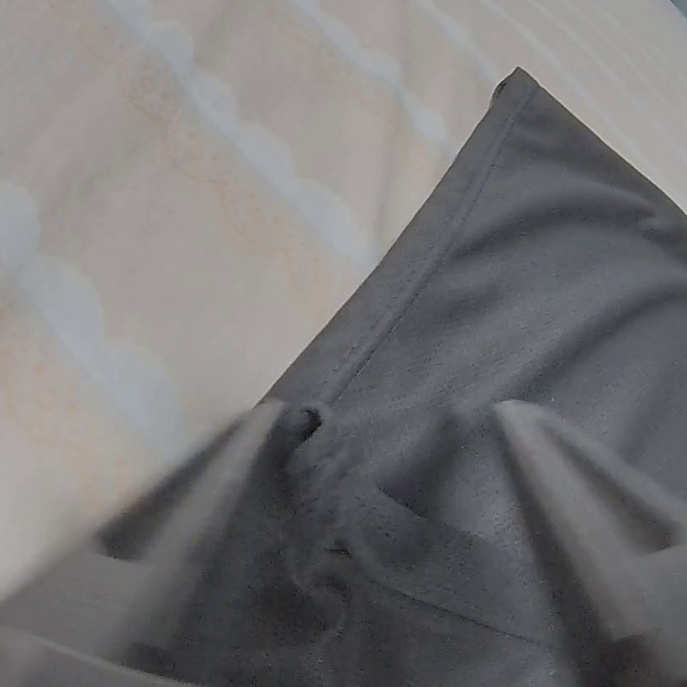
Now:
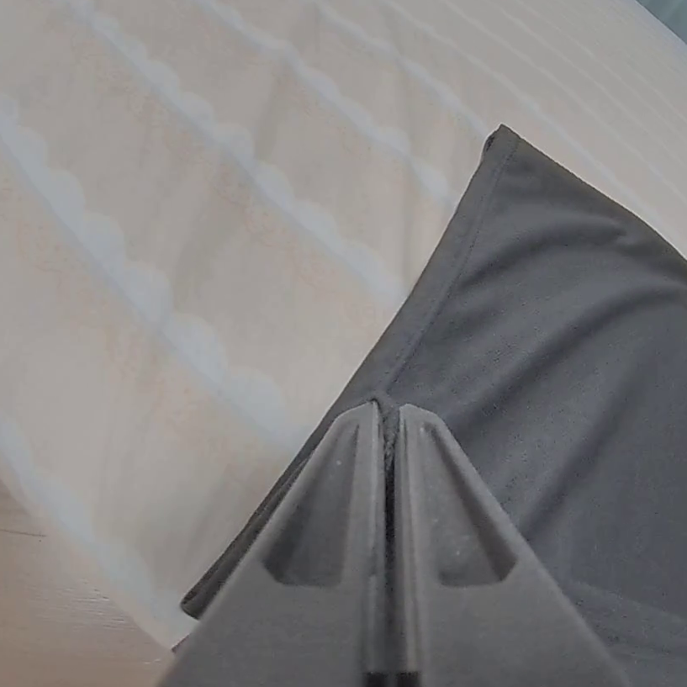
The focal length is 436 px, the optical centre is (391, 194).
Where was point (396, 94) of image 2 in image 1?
[390, 19]
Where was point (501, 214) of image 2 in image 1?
[510, 172]
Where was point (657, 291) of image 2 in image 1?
[685, 287]
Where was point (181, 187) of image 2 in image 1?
[86, 89]
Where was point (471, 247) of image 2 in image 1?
[470, 207]
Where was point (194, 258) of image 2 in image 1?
[82, 182]
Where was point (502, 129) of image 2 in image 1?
[518, 74]
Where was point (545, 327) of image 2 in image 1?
[559, 320]
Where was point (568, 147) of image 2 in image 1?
[588, 110]
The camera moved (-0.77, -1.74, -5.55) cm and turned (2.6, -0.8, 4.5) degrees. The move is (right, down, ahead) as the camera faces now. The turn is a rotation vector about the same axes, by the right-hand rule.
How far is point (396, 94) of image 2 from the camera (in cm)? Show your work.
In image 1: (390, 19)
Lens distortion: too large to triangulate
Estimated depth ≈ 28.5 cm
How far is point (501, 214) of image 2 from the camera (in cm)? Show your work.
In image 1: (510, 172)
Lens distortion: small
Corrected for the turn = (510, 172) rotated by (-2.6, 0.8, -4.5) degrees = (515, 182)
Shift in y = 182 - 214 = -32 px
Pixels from centre = 182 - 194 = -12 px
Depth = (focal length * move down - pixels from centre * move ahead) / shift = (436 * (-1.74) - (-12) * (-5.55)) / (-32) = (-758.64 - 66.6) / (-32) = -825.24 / (-32) = 25.8 cm
